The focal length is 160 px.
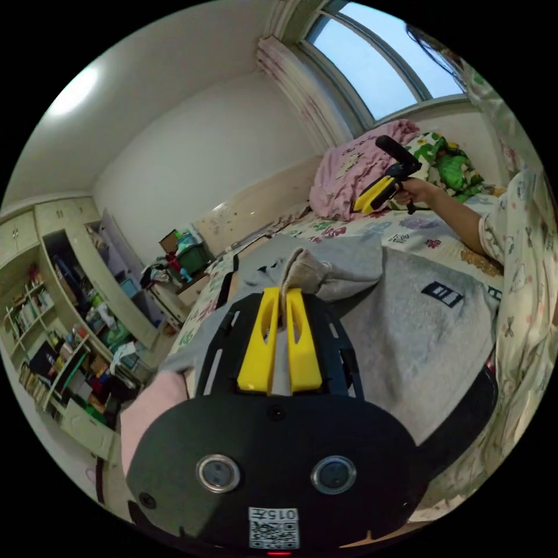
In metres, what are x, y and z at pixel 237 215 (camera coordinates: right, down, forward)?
(-0.641, -1.028, 2.267)

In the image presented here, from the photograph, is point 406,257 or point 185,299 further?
point 185,299

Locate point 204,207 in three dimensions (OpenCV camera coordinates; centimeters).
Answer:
(-116.1, -118.5, 219.8)

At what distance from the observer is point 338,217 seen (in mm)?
1012

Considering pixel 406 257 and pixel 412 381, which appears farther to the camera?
pixel 406 257

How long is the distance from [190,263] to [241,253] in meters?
0.85

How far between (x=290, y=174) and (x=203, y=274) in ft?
6.34

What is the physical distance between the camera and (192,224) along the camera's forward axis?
2.24 meters

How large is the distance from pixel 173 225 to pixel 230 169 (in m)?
1.26

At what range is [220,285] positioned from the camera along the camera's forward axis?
1.22 metres

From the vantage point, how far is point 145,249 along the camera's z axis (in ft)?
7.36

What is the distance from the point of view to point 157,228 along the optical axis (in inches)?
85.38

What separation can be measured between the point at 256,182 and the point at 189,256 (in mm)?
1460

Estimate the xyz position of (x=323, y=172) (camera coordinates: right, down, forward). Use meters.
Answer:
(0.394, -1.033, 1.266)

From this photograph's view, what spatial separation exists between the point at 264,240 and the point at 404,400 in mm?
1759

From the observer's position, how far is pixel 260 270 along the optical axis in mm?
832

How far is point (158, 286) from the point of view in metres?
2.02

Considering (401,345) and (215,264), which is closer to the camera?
(401,345)

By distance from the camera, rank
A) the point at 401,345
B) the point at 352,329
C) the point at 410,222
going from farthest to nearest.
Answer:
the point at 410,222
the point at 352,329
the point at 401,345

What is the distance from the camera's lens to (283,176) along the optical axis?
2162mm

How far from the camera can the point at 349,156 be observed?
1004 millimetres

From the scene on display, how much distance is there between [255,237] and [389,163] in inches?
68.16

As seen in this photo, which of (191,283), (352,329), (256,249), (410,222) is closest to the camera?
(352,329)
